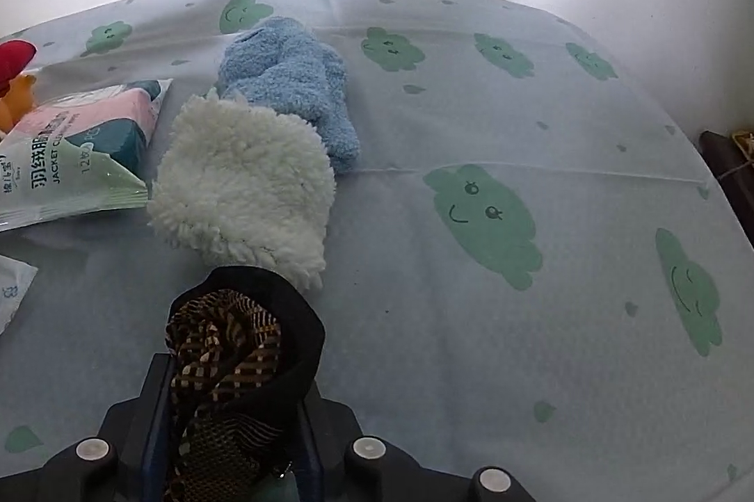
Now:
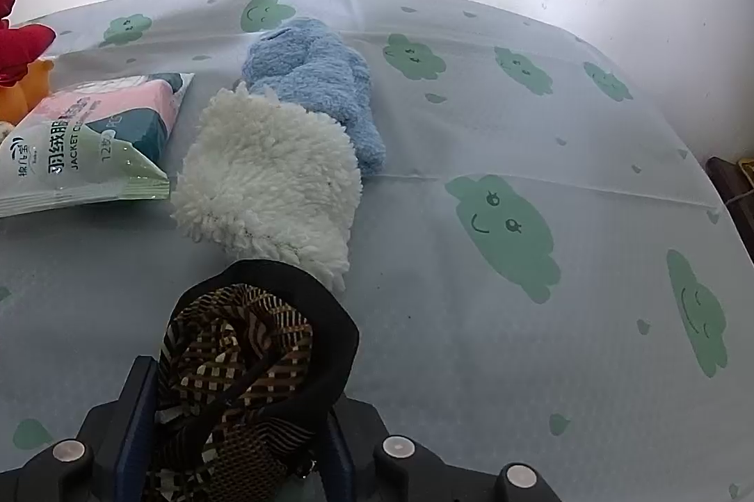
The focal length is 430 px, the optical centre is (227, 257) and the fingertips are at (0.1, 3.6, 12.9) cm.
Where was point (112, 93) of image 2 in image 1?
[90, 105]
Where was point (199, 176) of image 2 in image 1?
[173, 185]
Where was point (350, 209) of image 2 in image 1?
[324, 208]
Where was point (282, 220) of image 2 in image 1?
[256, 223]
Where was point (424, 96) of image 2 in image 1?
[402, 87]
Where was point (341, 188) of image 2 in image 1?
[314, 187]
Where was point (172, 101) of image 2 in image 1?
[150, 108]
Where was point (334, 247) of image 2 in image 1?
[310, 246]
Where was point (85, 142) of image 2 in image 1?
[65, 156]
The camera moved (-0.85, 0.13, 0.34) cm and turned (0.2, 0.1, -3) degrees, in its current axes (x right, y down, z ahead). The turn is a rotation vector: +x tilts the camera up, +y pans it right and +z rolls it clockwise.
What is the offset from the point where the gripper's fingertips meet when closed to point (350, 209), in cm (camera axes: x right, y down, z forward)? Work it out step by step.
Match in image 1: (324, 208)
Lens distortion: too large to triangulate
Depth by eye ≈ 13.9 cm
Right of the camera = (x - centre x) × depth / focal length = (350 - 227) × 13.9 / 430 = 4.0 cm
Down from the camera = (y - centre y) × depth / focal length = (209 - 257) × 13.9 / 430 = -1.6 cm
Offset = (right, down, depth) - fingertips = (4.0, -1.6, 13.9) - (0.1, 3.6, 12.9) = (3.9, -5.2, 1.0) cm
Between the fingers? no
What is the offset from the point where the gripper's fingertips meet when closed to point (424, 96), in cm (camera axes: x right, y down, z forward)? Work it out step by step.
Match in image 1: (402, 87)
Lens distortion: too large to triangulate
Depth by eye ≈ 22.1 cm
Right of the camera ≈ 11.6 cm
Down from the camera ≈ -9.5 cm
Offset = (right, down, depth) - fingertips = (11.6, -9.5, 22.1) - (0.1, 3.6, 12.9) = (11.5, -13.1, 9.2) cm
Between the fingers? no
